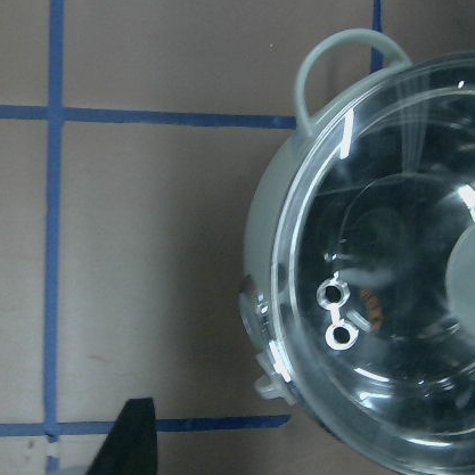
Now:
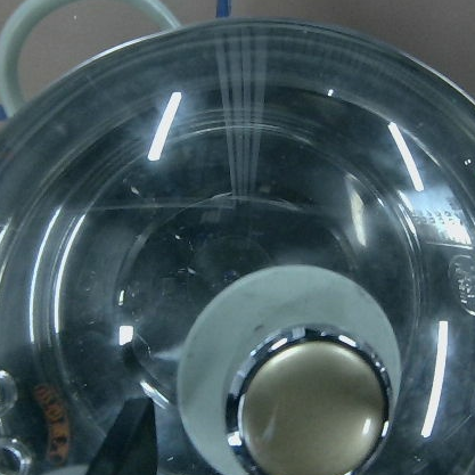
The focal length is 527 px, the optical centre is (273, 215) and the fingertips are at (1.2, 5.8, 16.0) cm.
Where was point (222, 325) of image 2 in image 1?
[473, 246]
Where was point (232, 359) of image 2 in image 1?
out of view
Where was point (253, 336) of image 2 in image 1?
out of view
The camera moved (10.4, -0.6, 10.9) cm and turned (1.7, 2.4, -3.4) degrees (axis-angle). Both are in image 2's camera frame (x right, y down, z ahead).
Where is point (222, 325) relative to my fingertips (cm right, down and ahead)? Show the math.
Match in image 1: (473, 246)
Lens distortion: small
Corrected for the turn = (473, 246) rotated by (-1.7, -2.4, 3.4) degrees = (446, 272)
Disparity in x = 446 - 222 = 224 px
Pixels from centre = 446 - 273 = 173 px
Depth = (focal length * move right - pixels from centre * move ahead) / disparity = (527 * 10.4 - 173 * 10.9) / 224 = (5480.8 - 1885.7) / 224 = 3595.1 / 224 = 16.0 cm
Right of the camera = (x - centre x) * depth / focal length = (222 - 273) * 16.0 / 527 = -1.5 cm
Down from the camera = (y - centre y) * depth / focal length = (325 - 215) * 16.0 / 527 = 3.3 cm
From the fingertips = (right, down, depth) - fingertips = (-1.5, 3.3, 16.0) - (1.2, 5.8, 16.0) = (-2.7, -2.5, 0.0) cm
If I closed now, would that point be between the fingertips? no
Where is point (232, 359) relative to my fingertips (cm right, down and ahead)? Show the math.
Match in image 1: out of view, so can't triangulate
Depth ≈ 15.3 cm
Right of the camera = (x - centre x) * depth / focal length = (232 - 273) * 15.3 / 527 = -1.2 cm
Down from the camera = (y - centre y) * depth / focal length = (359 - 215) * 15.3 / 527 = 4.2 cm
From the fingertips = (right, down, depth) - fingertips = (-1.2, 4.2, 15.3) - (1.2, 5.8, 16.0) = (-2.4, -1.6, -0.7) cm
If I closed now, would that point be between the fingertips? maybe
